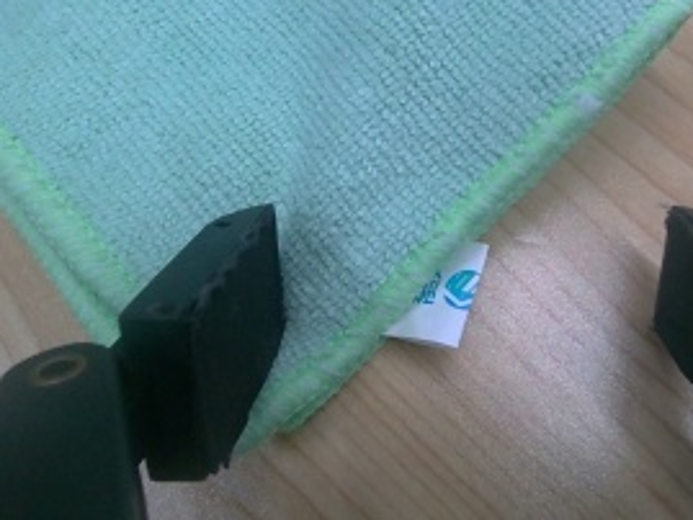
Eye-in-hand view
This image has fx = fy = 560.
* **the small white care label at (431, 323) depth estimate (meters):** 0.103
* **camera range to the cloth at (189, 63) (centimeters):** 10.7
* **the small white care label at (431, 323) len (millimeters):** 20
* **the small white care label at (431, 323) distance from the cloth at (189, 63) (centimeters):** 6.7
